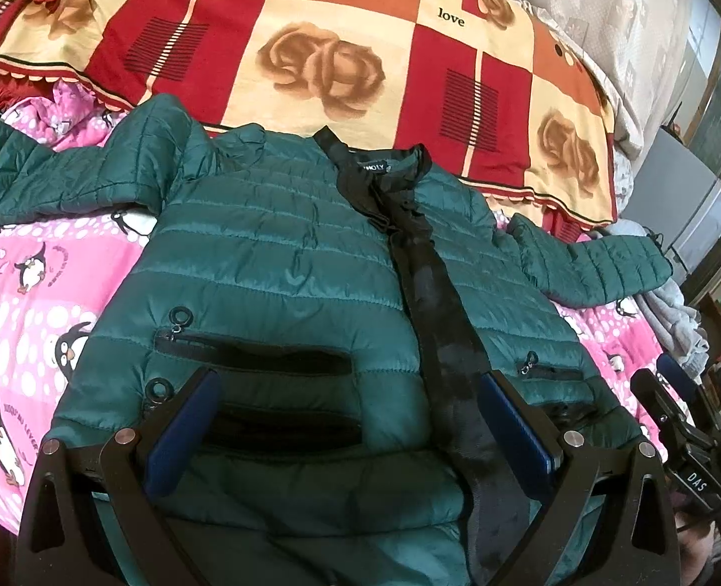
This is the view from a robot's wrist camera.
Is point column 273, row 301 farther from the camera than point column 337, row 487? Write 1 for yes and 0 for no.
1
Is point column 422, row 293 farther from the camera than point column 131, row 339? Write 1 for yes and 0 for no.
1
Is point column 230, row 298 farther from the camera than point column 218, row 78? Write 1 for yes and 0 for no.
0
What's the depth to point column 118, row 176? No need to be exact.
Around 19 cm
